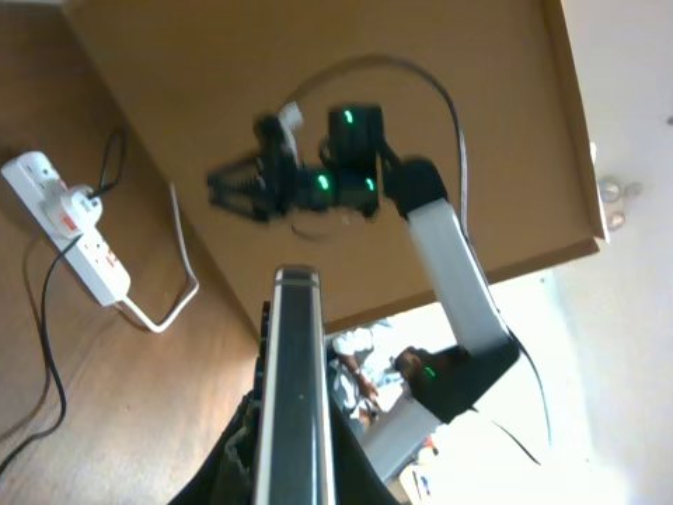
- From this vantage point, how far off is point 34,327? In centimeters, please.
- I'd say 44.3 cm.
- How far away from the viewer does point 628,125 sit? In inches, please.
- Maybe 99.2 in.
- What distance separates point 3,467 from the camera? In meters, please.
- Around 0.355 m.
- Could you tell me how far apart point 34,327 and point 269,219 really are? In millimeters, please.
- I'd say 291 mm.
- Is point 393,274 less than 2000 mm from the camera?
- Yes.
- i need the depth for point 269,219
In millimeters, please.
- About 582 mm from the camera.
